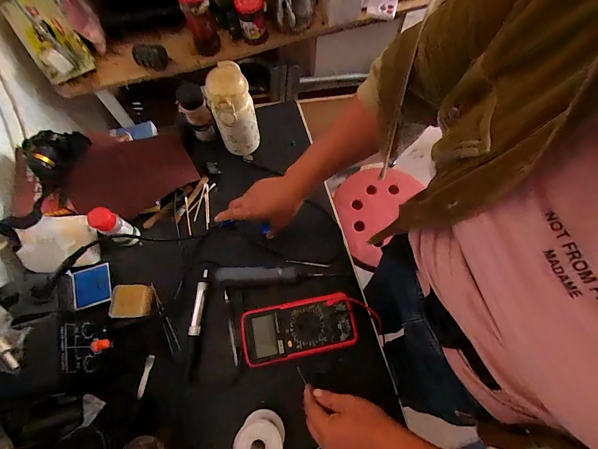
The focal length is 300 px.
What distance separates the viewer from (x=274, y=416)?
472mm

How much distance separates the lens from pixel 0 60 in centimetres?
58.5

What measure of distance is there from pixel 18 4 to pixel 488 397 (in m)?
0.987

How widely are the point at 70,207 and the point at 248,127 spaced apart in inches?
13.74

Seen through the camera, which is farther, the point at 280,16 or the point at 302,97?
the point at 302,97

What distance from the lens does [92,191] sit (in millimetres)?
543

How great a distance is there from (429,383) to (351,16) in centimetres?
93.5

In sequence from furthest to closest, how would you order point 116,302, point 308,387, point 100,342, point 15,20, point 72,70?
point 72,70, point 15,20, point 116,302, point 100,342, point 308,387

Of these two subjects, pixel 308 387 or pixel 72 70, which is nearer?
pixel 308 387

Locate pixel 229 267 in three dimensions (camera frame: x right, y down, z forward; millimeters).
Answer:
(-124, 76, 527)

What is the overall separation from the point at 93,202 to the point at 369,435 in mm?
574

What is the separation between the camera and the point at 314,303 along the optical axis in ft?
1.648

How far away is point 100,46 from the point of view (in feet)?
2.204

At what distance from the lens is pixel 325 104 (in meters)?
0.923

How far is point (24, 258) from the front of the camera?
0.494 m

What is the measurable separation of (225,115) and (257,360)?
0.411 metres

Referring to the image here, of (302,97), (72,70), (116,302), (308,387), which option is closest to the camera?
(308,387)

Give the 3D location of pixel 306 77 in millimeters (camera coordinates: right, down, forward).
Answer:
(22, -432, 867)

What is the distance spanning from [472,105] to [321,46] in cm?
71.4

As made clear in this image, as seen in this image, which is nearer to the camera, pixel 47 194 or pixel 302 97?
pixel 47 194

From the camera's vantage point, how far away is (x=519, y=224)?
0.189 metres

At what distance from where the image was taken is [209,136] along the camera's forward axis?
2.037 feet

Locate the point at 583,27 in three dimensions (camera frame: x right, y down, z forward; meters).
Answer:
(0.151, -0.104, 0.156)
